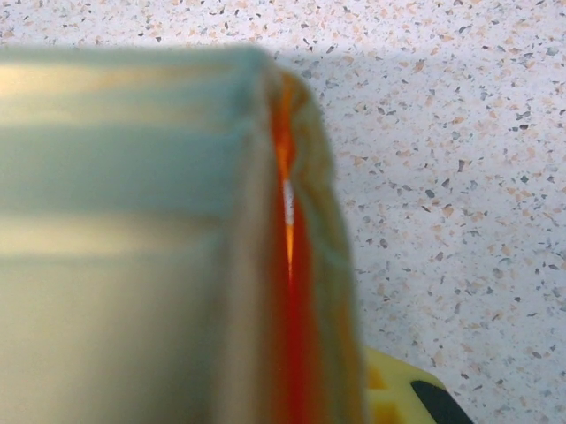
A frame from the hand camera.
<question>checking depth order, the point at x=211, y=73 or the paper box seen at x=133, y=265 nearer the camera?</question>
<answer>The paper box seen at x=133, y=265.</answer>
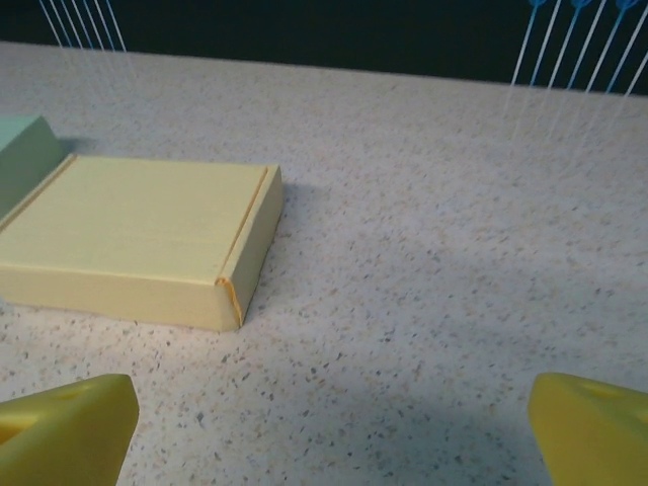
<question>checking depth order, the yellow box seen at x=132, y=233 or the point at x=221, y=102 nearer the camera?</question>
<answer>The yellow box seen at x=132, y=233.</answer>
